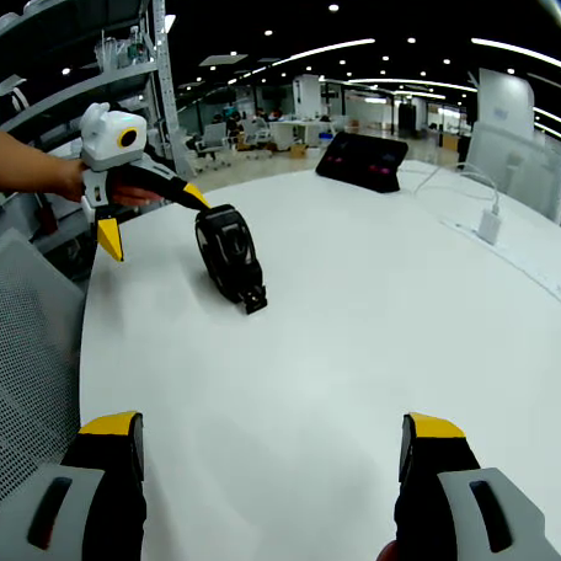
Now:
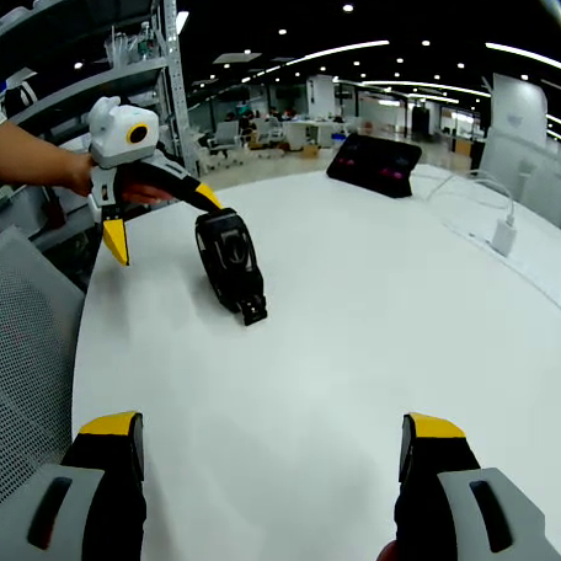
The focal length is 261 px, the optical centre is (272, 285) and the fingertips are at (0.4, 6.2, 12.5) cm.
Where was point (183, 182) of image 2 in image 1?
[171, 183]
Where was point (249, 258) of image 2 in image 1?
[248, 251]
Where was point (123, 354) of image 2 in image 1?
[124, 352]
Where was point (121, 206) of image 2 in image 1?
[114, 206]
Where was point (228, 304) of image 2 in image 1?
[229, 295]
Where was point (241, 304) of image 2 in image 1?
[243, 294]
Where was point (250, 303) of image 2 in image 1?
[250, 293]
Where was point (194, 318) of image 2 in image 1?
[196, 309]
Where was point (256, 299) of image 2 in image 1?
[257, 290]
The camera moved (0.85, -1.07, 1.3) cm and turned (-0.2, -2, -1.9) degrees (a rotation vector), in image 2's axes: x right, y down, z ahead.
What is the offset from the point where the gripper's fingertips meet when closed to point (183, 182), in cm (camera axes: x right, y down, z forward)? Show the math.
In image 1: (171, 183)
Lens distortion: too large to triangulate
Estimated depth ≈ 28.1 cm
Right of the camera ≈ -10.5 cm
Down from the camera ≈ -12.3 cm
From the fingertips = (right, down, depth) − fingertips = (-10.5, -12.3, 28.1) − (0.4, 6.2, 12.5) = (-10.9, -18.5, 15.6) cm
Would the fingertips close on that exact spot? no
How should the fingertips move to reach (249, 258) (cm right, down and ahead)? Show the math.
In image 1: (248, 251)
Lens distortion: small
Without the rotation = (248, 251) rotated by (0.2, 2, 1.9) degrees = (258, 250)
Parallax in x = 258 − 249 = 9 px, too small to triangulate
Estimated depth ≈ 24.3 cm
Right of the camera = (x − centre x) × depth / focal length = (249 − 272) × 24.3 / 261 = -2.1 cm
Down from the camera = (y − centre y) × depth / focal length = (258 − 285) × 24.3 / 261 = -2.5 cm
From the fingertips = (right, down, depth) − fingertips = (-2.1, -2.5, 24.3) − (0.4, 6.2, 12.5) = (-2.5, -8.7, 11.8) cm
Would the fingertips close on that exact spot? no
